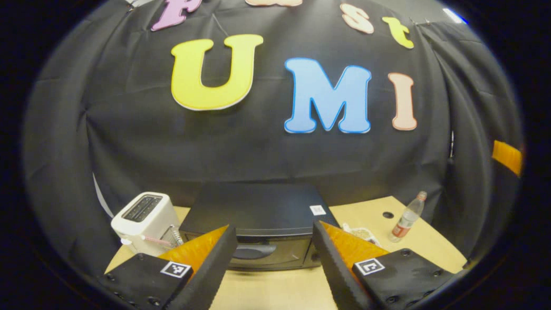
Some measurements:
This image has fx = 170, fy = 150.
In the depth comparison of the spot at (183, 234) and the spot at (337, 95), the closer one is the spot at (183, 234).
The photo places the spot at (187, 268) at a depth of 61 mm.
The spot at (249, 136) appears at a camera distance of 570 mm.
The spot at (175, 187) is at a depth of 596 mm.
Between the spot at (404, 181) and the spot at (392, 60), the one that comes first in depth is the spot at (392, 60).
